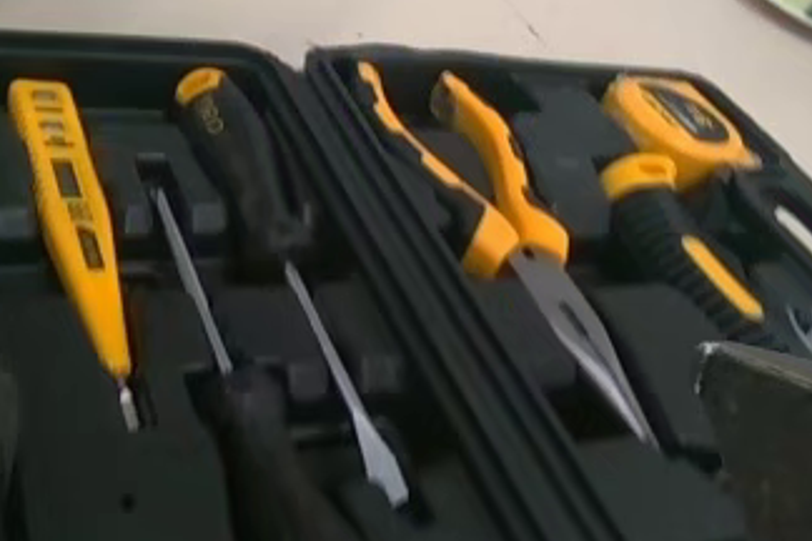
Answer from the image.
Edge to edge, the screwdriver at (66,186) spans 0.6 inches.
